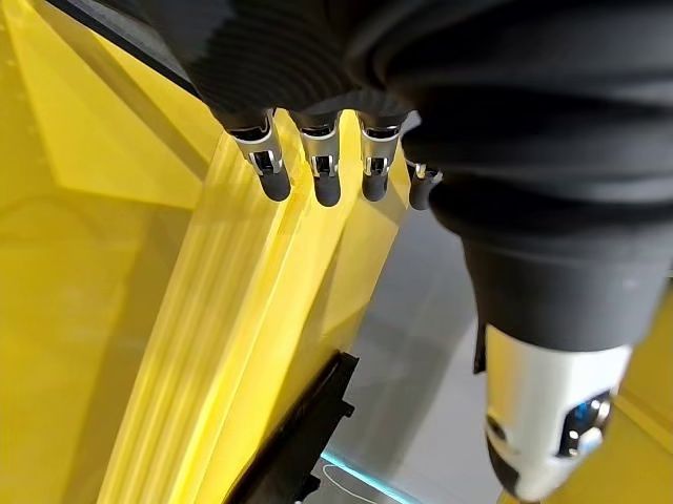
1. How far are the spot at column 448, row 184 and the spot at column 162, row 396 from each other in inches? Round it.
8 in
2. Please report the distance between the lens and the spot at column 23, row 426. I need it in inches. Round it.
16 in
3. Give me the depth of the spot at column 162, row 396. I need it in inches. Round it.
8 in
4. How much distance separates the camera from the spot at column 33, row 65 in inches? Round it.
13 in
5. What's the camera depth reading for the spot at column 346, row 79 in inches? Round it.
3 in
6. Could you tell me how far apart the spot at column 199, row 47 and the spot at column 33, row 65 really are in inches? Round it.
16 in
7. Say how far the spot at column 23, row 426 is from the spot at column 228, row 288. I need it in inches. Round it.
17 in
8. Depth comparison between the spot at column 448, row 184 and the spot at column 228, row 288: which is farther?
the spot at column 228, row 288
